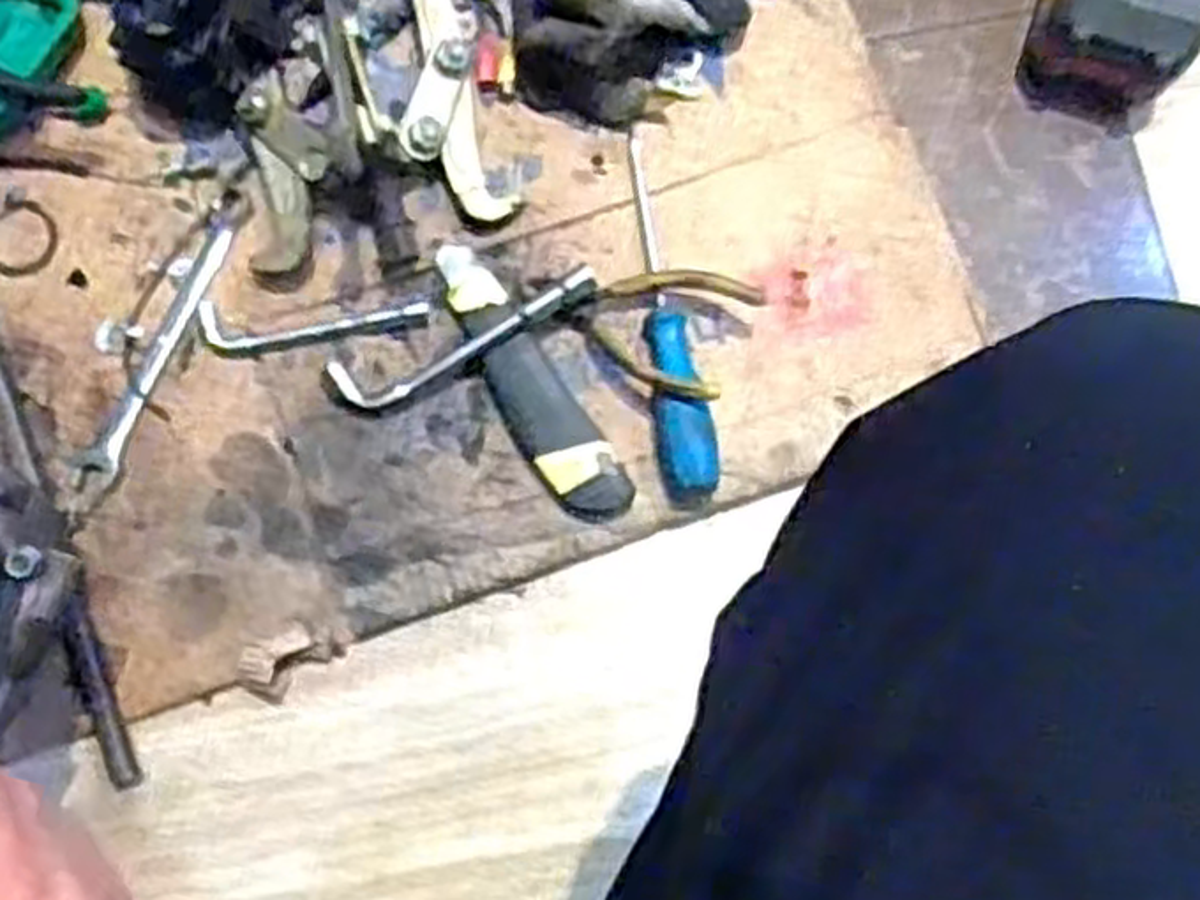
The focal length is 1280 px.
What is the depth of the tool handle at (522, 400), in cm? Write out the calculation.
Opposite edges: (436, 250), (615, 517)
True span across the line of sight ~ 16.5 cm
Span in the image = sqrt((615 - 436)**2 + (517 - 250)**2) = 321 px
Depth = focal length * true span / span in the image = 1280 * 16.5 / 321 = 65.8 cm
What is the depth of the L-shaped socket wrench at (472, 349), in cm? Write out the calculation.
Opposite edges: (334, 392), (595, 292)
True span across the line of sight ~ 14.3 cm
Span in the image = sqrt((595 - 334)**2 + (392 - 292)**2) = 280 px
Depth = focal length * true span / span in the image = 1280 * 14.3 / 280 = 65.4 cm
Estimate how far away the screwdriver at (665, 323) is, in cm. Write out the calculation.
Opposite edges: (636, 133), (675, 500)
True span across the line of sight ~ 19.0 cm
Span in the image = sqrt((675 - 636)**2 + (500 - 133)**2) = 369 px
Depth = focal length * true span / span in the image = 1280 * 19.0 / 369 = 65.9 cm
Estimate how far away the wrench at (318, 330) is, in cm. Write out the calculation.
Opposite edges: (196, 319), (429, 319)
True span across the line of sight ~ 12.2 cm
Span in the image = 429 - 196 = 233 px
Depth = focal length * true span / span in the image = 1280 * 12.2 / 233 = 67.0 cm
